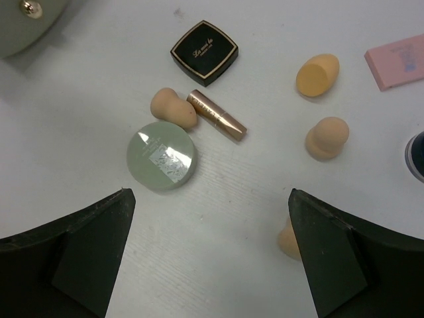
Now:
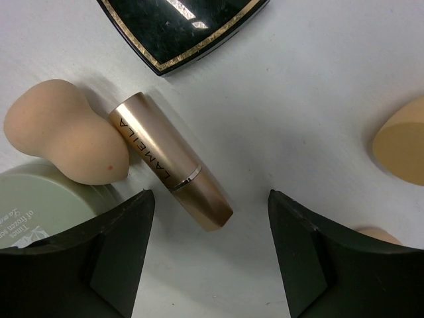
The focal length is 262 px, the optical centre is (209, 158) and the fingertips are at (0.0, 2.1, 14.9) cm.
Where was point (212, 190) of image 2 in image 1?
[230, 122]
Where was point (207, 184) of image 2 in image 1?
[228, 120]
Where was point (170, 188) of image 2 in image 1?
[214, 122]
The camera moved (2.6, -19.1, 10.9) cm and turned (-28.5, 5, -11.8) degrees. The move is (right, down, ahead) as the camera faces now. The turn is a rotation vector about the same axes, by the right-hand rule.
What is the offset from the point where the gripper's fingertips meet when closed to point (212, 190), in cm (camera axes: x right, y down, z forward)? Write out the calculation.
In image 1: (230, 122)
Lens distortion: small
With the camera's turn undone = (230, 122) rotated by (28.5, -5, 11.8) degrees = (233, -29)
Parallax in y = -29 − 190 = -219 px
Pixels from centre = -29 − 158 = -187 px
Depth = (focal length × move down − pixels from centre × move ahead) / parallax = (262 × (-19.1) − (-187) × 10.9) / (-219) = (-5004.2 − (-2038.3)) / (-219) = -2965.9 / (-219) = 13.5 cm
Right of the camera = (x − centre x) × depth / focal length = (212 − 209) × 13.5 / 262 = 0.2 cm
Down from the camera = (y − centre y) × depth / focal length = (190 − 158) × 13.5 / 262 = 1.6 cm
Offset = (right, down, depth) − fingertips = (0.2, 1.6, 13.5) − (0.0, 2.1, 14.9) = (0.2, -0.5, -1.4) cm
Would the fingertips close on that exact spot? maybe
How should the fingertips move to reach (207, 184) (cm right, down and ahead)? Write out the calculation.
In image 1: (228, 120)
Lens distortion: small
With the camera's turn undone = (228, 120) rotated by (28.5, -5, 11.8) degrees = (231, -32)
Parallax in y = -32 − 184 = -216 px
Pixels from centre = -32 − 158 = -190 px
Depth = (focal length × move down − pixels from centre × move ahead) / parallax = (262 × (-19.1) − (-190) × 10.9) / (-216) = (-5004.2 − (-2071)) / (-216) = -2933.2 / (-216) = 13.6 cm
Right of the camera = (x − centre x) × depth / focal length = (207 − 209) × 13.6 / 262 = -0.1 cm
Down from the camera = (y − centre y) × depth / focal length = (184 − 158) × 13.6 / 262 = 1.3 cm
Offset = (right, down, depth) − fingertips = (-0.1, 1.3, 13.6) − (0.0, 2.1, 14.9) = (-0.1, -0.8, -1.3) cm
Would the fingertips close on that exact spot? maybe
